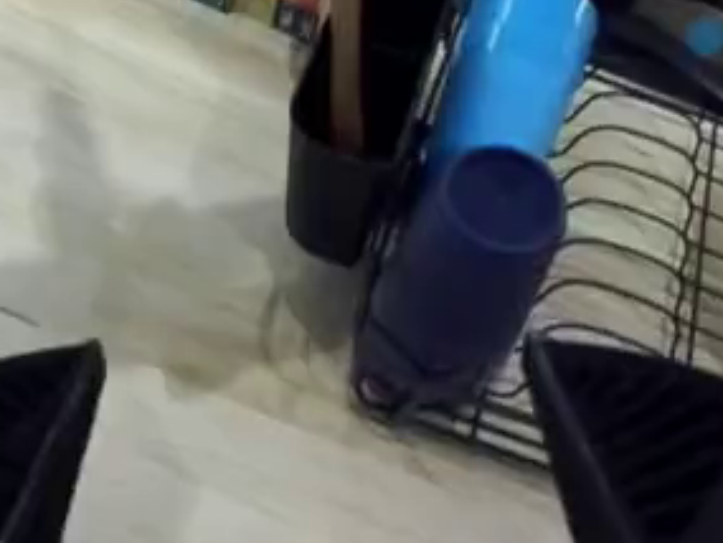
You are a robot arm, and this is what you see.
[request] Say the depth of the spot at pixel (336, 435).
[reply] 47.7 centimetres
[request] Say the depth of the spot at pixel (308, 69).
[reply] 43.2 centimetres
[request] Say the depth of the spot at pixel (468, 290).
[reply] 37.5 centimetres
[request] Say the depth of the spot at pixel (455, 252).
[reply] 36.4 centimetres
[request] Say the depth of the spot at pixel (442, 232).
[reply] 36.5 centimetres
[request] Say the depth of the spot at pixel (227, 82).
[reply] 56.4 centimetres
